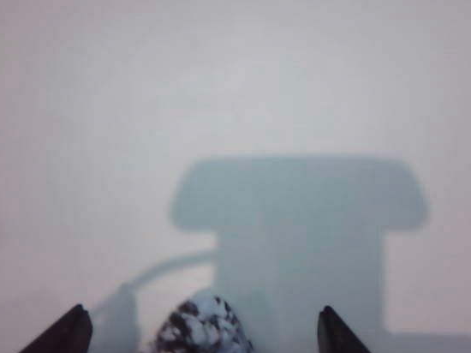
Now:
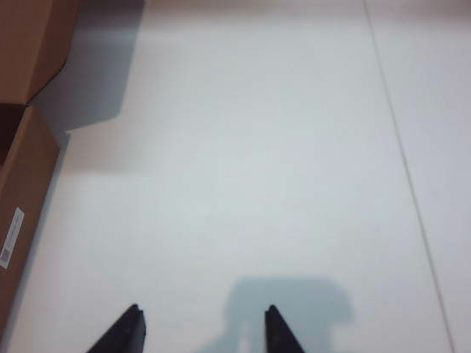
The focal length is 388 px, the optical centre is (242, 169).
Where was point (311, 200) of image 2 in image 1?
out of view
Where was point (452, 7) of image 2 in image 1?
out of view
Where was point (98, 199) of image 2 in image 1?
out of view
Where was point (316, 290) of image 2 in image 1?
[448, 23]
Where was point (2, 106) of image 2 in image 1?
out of view
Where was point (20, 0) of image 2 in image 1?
out of view
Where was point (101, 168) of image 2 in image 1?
out of view
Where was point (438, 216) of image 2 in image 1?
out of view
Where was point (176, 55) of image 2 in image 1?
out of view
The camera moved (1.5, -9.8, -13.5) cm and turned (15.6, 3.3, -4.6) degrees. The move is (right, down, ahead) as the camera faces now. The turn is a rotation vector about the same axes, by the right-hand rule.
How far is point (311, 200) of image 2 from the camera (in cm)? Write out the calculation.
Match in image 1: out of view, so can't triangulate
Estimated depth ~ 33.2 cm
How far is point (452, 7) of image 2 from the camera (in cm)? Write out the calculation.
Match in image 1: out of view, so can't triangulate
Estimated depth ~ 45.8 cm
